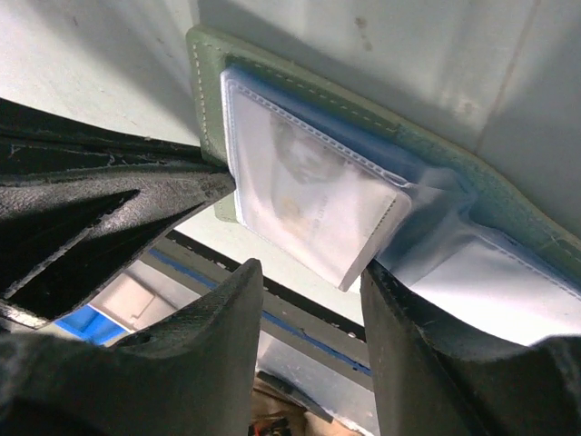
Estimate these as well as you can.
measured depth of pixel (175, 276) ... 15 inches
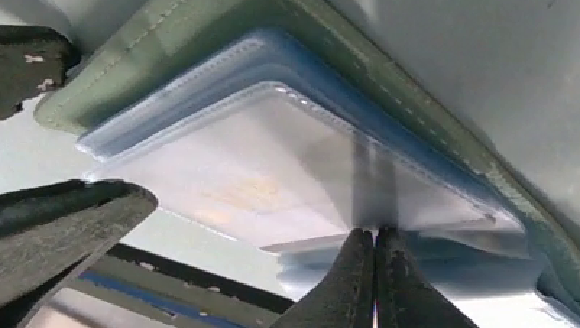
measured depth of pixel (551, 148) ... 4 inches
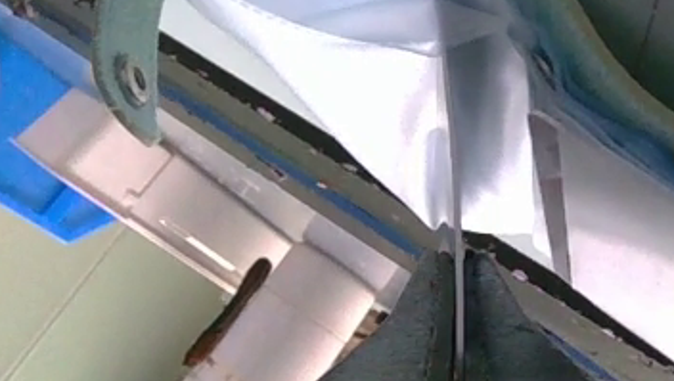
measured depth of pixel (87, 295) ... 69 inches
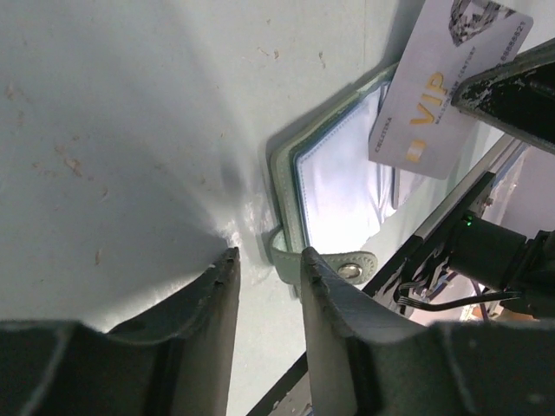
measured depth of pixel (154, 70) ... 4 inches
